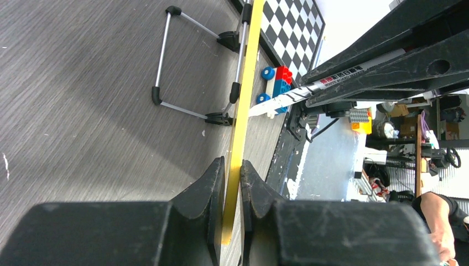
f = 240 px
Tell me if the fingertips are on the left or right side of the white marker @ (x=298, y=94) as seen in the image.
left
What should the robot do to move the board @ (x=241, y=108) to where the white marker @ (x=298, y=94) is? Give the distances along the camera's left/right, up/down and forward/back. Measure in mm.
44 millimeters to the right / 15 millimeters up / 43 millimeters forward
